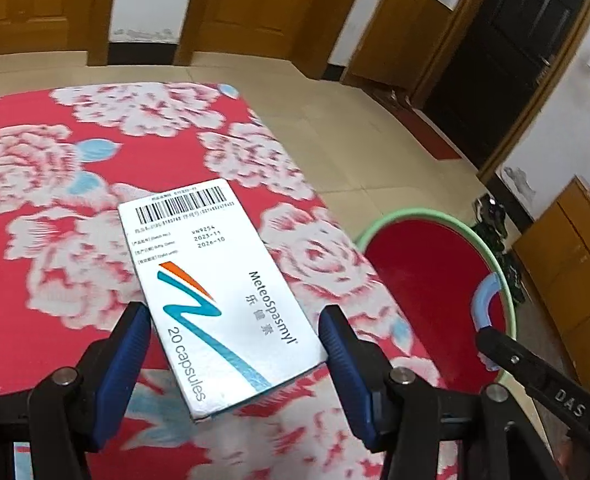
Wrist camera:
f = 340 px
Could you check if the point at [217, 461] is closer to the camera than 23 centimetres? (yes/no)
yes
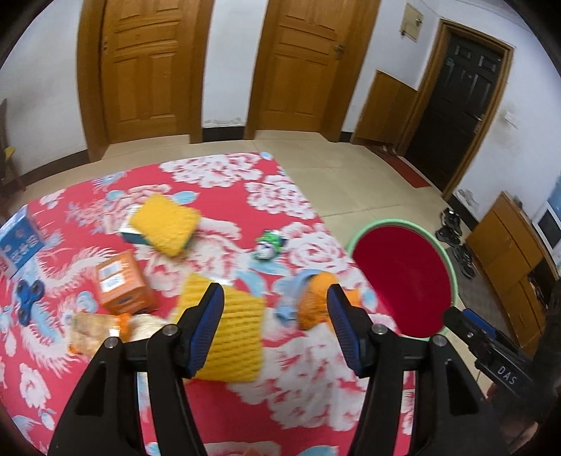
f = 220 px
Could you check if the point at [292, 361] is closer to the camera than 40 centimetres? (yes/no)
yes
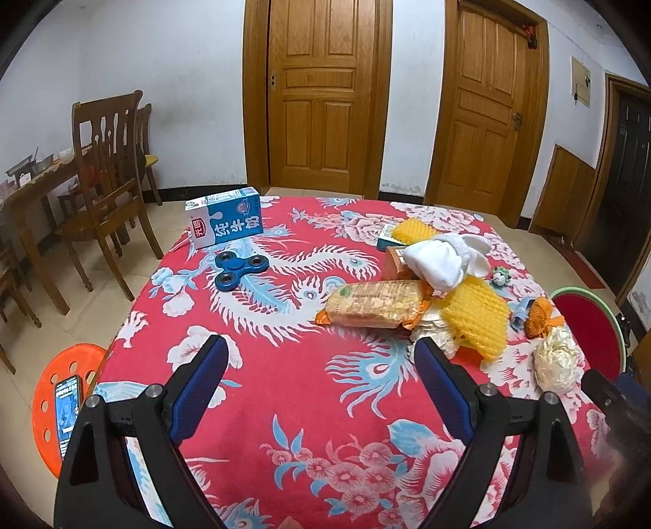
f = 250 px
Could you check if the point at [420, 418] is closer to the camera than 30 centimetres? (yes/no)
yes
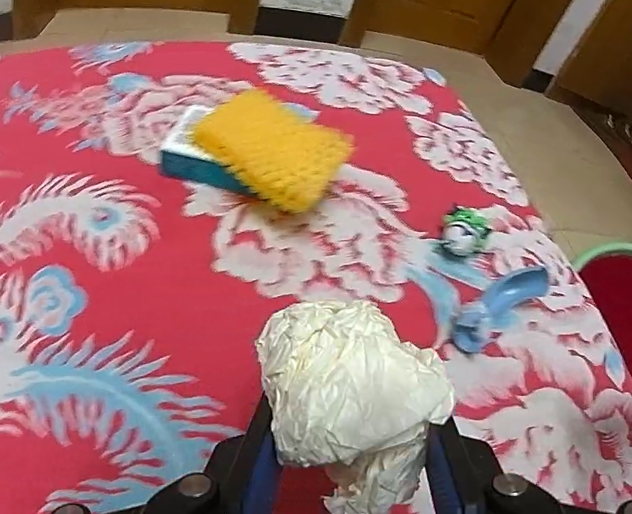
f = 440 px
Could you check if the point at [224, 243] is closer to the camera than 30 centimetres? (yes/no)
yes
